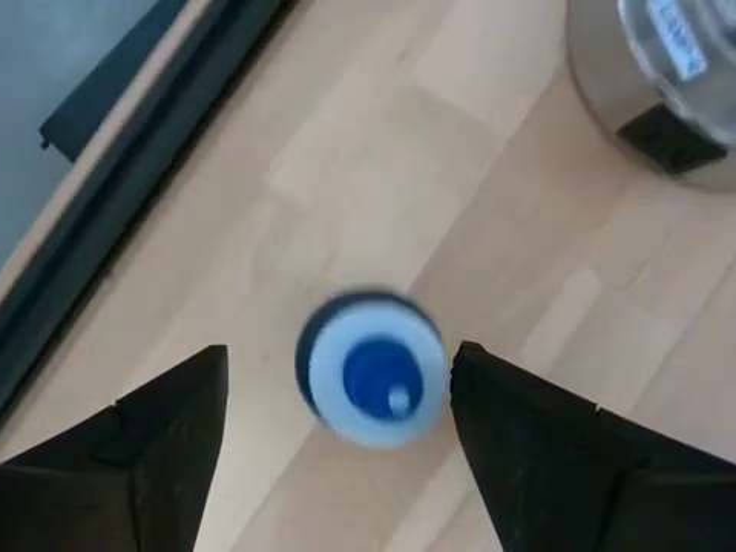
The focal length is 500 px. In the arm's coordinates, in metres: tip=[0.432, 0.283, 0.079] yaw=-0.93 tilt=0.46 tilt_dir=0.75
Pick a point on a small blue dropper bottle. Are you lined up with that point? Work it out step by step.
Small blue dropper bottle: at (371, 373)
Where the gripper would land: (344, 367)
Offset right in the picture ≈ 0.005 m
Offset up in the picture ≈ 0.000 m
Picture right, in the arm's axes = (cos(yaw), sin(yaw)) = (cos(-0.93), sin(-0.93)) = (0.598, -0.802)
Picture up, in the arm's axes = (-sin(yaw), cos(yaw)) = (0.802, 0.598)
Move = offset right * picture right + offset up * picture up = 0.005 * (0.598, -0.802) + 0.000 * (0.802, 0.598) = (0.003, -0.004) m
New position = tip + move = (0.432, 0.283) + (0.003, -0.004) = (0.435, 0.279) m
Length of the move = sqrt(0.003^2 + (-0.004)^2) = 0.005 m
Lined up (within 0.02 m)? 0.005 < 0.02, so yes
